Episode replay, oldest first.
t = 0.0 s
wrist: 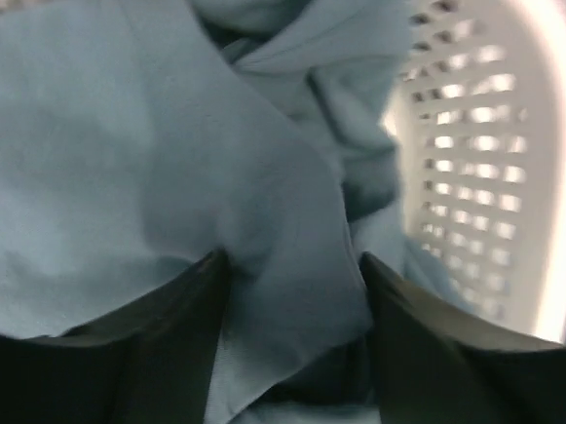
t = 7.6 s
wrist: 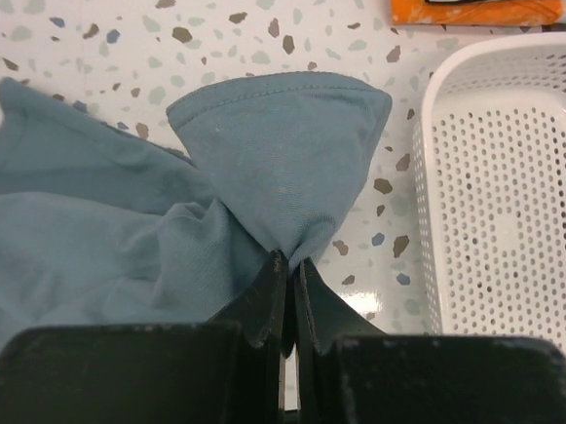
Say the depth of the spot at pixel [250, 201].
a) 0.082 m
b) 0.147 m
b)
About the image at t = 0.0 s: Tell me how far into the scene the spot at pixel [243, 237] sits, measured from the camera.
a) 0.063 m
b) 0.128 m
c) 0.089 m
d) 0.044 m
b)
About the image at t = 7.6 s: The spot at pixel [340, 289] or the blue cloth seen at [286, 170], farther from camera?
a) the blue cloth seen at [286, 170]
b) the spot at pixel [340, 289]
b)
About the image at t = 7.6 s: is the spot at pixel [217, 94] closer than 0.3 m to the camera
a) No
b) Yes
b)
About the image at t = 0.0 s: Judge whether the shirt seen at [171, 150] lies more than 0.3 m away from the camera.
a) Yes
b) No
b)
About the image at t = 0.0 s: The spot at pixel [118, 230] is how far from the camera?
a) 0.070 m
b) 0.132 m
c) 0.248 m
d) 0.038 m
b)
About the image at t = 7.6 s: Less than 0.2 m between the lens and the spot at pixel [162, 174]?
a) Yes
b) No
b)
